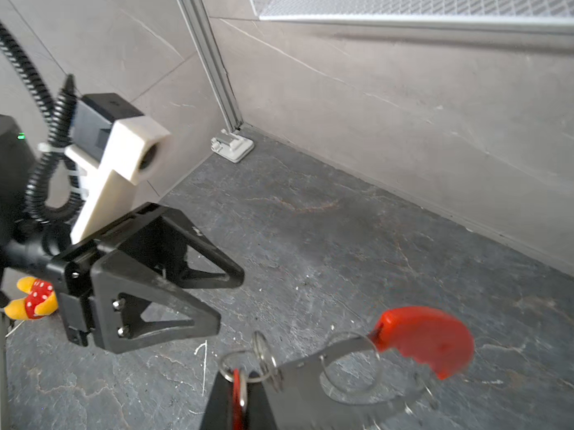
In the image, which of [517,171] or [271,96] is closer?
[517,171]

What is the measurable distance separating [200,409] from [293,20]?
0.442 m

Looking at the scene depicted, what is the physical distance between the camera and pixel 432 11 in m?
0.206

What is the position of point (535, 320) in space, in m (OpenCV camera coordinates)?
(0.267, 0.110, 0.350)

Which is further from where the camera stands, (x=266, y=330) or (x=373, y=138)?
(x=373, y=138)

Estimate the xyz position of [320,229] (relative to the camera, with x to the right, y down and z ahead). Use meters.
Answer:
(0.051, 0.024, 0.479)

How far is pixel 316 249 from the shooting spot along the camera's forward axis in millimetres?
457

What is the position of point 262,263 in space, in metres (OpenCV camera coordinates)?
(-0.045, 0.077, 0.463)

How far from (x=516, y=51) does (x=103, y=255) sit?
0.387 m

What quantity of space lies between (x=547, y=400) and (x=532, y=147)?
236mm

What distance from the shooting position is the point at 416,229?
17.46 inches

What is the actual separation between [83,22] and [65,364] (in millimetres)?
580

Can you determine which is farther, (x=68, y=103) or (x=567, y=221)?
(x=567, y=221)

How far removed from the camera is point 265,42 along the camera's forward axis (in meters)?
0.517

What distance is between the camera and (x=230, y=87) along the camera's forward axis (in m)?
0.698

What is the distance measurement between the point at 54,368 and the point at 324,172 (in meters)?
0.599

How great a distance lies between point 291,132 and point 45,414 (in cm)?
66.9

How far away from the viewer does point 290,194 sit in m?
0.541

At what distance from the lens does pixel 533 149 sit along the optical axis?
34.1 centimetres

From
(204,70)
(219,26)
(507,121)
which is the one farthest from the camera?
(204,70)

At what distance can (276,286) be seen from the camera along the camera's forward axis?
432 millimetres

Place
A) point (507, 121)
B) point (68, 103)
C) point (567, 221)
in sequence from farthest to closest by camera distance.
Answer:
point (567, 221) > point (507, 121) > point (68, 103)

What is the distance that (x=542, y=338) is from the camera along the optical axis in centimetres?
34.0
